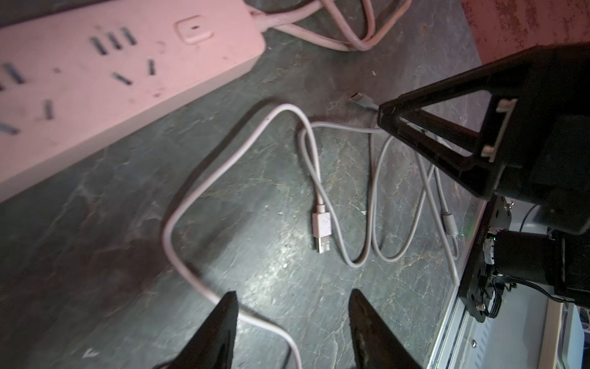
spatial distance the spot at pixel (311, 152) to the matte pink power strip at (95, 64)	13 cm
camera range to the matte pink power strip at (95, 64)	9 cm
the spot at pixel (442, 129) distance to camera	16 cm
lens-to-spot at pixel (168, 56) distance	10 cm
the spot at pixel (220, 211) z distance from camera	14 cm
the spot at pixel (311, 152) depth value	17 cm
